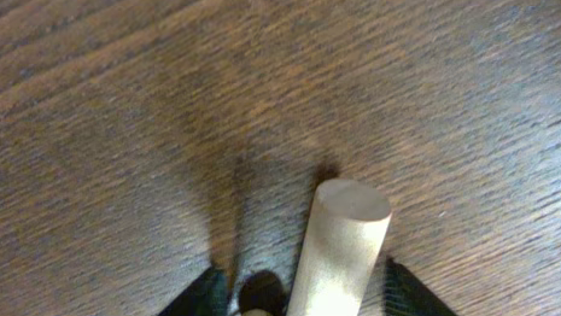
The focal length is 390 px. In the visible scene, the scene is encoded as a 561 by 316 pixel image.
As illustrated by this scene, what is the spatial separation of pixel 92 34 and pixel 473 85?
0.250 feet

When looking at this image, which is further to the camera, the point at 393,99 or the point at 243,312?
the point at 243,312

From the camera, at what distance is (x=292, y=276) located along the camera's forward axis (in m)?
0.10

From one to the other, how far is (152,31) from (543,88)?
0.08 meters

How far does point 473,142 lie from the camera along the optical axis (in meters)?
0.08

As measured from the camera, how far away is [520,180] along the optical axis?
0.08 m

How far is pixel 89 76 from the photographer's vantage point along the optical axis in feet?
0.27

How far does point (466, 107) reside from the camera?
0.257 feet

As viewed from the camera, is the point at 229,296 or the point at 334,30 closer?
the point at 334,30

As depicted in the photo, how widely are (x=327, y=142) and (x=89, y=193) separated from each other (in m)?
0.06

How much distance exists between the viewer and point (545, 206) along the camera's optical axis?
86 millimetres

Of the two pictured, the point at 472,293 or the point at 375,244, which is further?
the point at 472,293

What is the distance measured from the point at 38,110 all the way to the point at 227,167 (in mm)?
41

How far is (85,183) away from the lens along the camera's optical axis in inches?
3.57

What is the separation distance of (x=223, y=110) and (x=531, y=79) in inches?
2.48

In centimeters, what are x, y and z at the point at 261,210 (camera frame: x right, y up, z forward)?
(-0.4, -1.2, 9.1)

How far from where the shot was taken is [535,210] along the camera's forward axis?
0.09 m

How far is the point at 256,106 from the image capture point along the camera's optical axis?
81 millimetres

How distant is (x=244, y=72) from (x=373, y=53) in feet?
0.09

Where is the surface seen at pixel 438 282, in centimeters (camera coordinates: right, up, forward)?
(3.9, -3.1, 9.5)

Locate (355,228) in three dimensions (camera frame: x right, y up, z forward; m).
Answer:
(0.013, -0.012, 0.069)
